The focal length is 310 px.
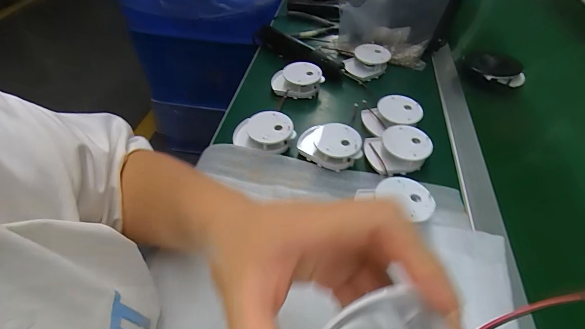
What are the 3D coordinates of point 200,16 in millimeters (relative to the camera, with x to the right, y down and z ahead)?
(-258, -416, 862)

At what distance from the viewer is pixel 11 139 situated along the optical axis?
0.610 ft

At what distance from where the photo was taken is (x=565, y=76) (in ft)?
3.436

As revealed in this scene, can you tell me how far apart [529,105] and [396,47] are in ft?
2.868

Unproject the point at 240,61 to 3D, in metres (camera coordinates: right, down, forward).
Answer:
(-0.162, -0.323, 0.961)

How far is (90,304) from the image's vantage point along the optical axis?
0.194 m

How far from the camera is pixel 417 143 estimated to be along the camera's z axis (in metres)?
0.413

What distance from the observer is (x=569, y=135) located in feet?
3.596

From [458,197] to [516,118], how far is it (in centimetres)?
104.5

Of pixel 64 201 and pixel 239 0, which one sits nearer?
pixel 64 201

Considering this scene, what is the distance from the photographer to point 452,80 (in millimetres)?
618

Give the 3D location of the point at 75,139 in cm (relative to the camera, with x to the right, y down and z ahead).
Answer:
(-15.7, -1.8, 22.2)

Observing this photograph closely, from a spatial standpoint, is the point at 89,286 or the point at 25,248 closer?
the point at 25,248

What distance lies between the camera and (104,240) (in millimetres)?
220

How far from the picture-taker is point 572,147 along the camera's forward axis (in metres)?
1.106

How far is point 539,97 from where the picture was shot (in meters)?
1.126

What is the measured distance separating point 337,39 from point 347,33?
2.3 centimetres

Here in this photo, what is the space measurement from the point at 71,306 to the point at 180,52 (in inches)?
37.24

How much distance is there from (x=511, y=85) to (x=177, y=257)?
1.951 ft

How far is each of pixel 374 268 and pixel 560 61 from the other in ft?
4.318

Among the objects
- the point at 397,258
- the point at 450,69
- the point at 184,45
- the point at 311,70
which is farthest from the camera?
the point at 184,45

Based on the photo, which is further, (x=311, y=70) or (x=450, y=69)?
(x=450, y=69)

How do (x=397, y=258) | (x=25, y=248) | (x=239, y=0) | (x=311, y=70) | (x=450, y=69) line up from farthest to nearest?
(x=239, y=0) → (x=450, y=69) → (x=311, y=70) → (x=25, y=248) → (x=397, y=258)
